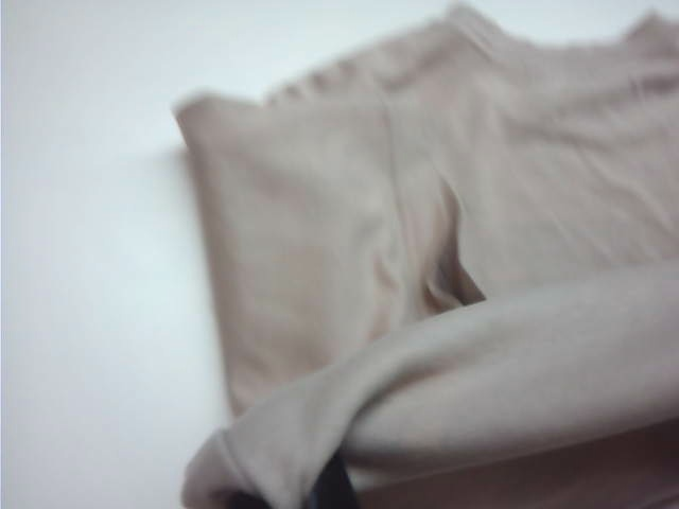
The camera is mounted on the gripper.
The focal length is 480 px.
> does the spot at pixel (567, 198) exceed 0.6 meters in distance from the camera
Write 1 for yes and 0 for no.
0
> Is the spot at pixel (189, 312) further back in the scene than the spot at pixel (392, 159)? Write 1 for yes and 0 for no.
0
> How far into the scene is the spot at pixel (302, 79), counting from the camera in m?
0.270 meters
> Give me the range from the camera to the spot at pixel (55, 98). Measure in m.
0.242 meters
> Please estimate how far the spot at pixel (55, 98) lies from the spot at pixel (189, 312). Measure in m.
0.130 meters
> So how far away from us is the spot at pixel (234, 150) in this picture in m?
0.226 meters
> I need the actual distance from the spot at pixel (567, 198) to the spot at pixel (302, 79), not the on-screen one. Measure in m.
0.165 meters
> Estimate the camera's range to the spot at pixel (250, 138). Measure in m.
0.228 meters
